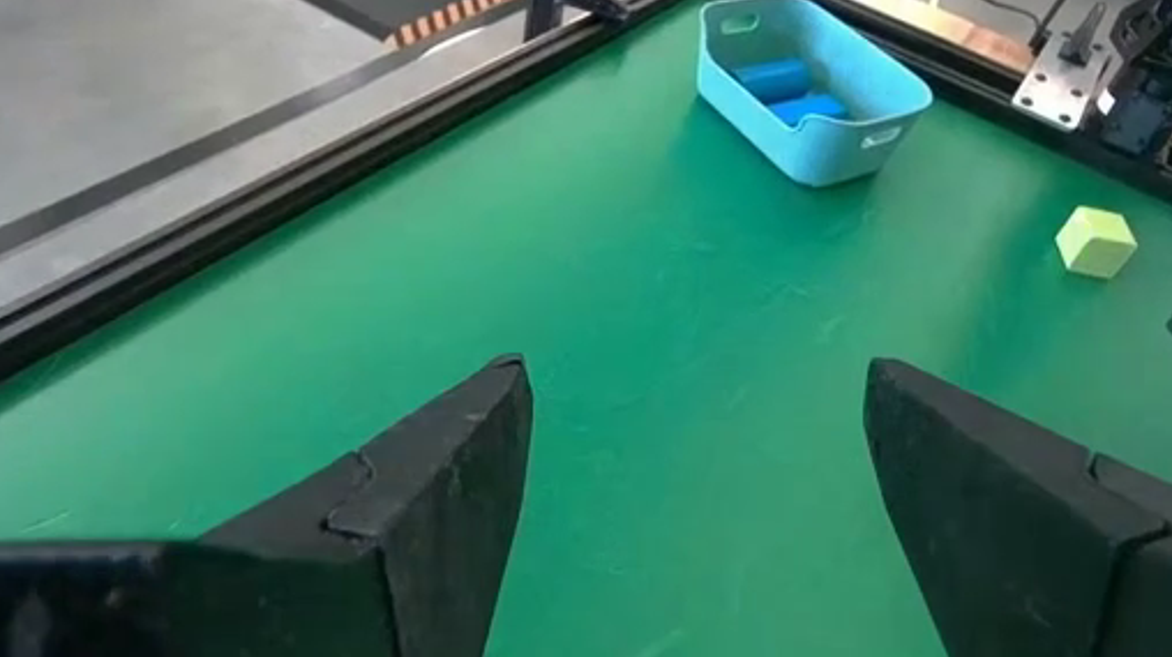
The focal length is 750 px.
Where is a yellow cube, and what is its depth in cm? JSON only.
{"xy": [1097, 240], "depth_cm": 45.3}
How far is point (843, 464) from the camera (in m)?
0.34
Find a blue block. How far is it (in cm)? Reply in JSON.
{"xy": [778, 79], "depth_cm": 55.7}
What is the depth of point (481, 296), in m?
0.38
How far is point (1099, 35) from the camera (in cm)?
67.7
